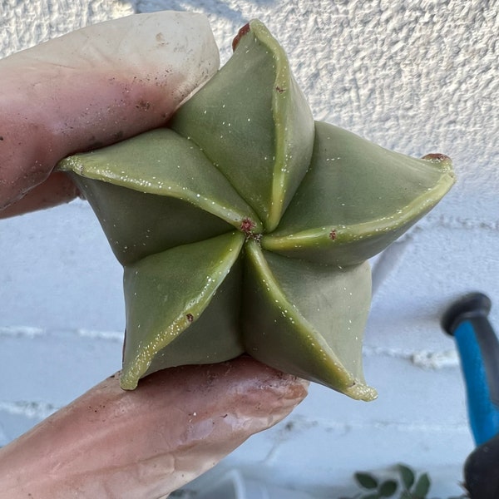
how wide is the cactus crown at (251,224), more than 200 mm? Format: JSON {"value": false}
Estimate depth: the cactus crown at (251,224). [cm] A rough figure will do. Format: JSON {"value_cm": 17}
